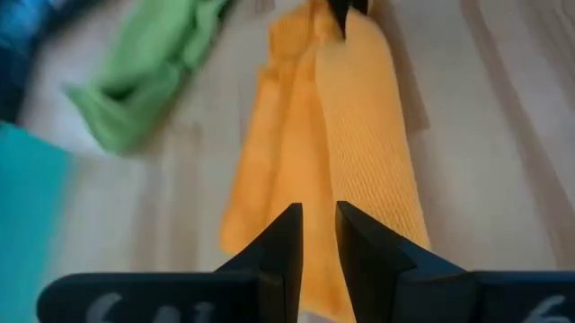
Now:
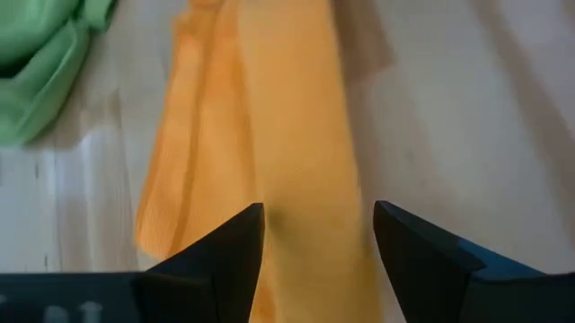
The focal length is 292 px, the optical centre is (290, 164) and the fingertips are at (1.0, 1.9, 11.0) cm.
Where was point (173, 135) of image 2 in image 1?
[255, 159]
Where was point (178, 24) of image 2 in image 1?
[263, 69]
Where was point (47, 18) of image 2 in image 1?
[155, 58]
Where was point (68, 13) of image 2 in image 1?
[170, 54]
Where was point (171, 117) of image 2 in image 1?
[252, 144]
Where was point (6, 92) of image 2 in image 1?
[115, 111]
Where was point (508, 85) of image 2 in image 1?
[520, 158]
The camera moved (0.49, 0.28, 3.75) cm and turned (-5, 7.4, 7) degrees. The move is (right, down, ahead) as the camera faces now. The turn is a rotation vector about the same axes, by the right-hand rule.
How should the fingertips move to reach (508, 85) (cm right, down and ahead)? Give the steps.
Match in image 1: (520, 158)
Lens distortion: small
Corrected for the turn = (520, 158) rotated by (5, -7.4, -7) degrees = (462, 110)
Disparity in x = 462 − 508 = -46 px
Pixels from centre = 462 − 290 = 172 px
Depth = (focal length × move right − pixels from centre × move ahead) / disparity = (292 × 0.49 − 172 × 3.75) / (-46) = (143.08 − 645) / (-46) = -501.92 / (-46) = 10.9 cm
Right of the camera ≈ 8.3 cm
Down from the camera ≈ -3.0 cm
Offset = (right, down, depth) − fingertips = (8.3, -3.0, 10.9) − (1.0, 1.9, 11.0) = (7.3, -4.9, -0.1) cm
Between the fingers? no
